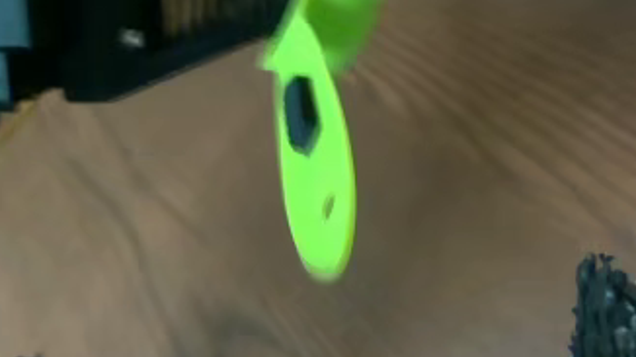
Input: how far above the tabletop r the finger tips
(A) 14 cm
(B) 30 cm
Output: (B) 30 cm
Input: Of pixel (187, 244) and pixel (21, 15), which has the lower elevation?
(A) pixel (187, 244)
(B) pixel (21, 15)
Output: (A) pixel (187, 244)
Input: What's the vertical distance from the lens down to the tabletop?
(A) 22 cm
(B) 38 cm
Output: (B) 38 cm
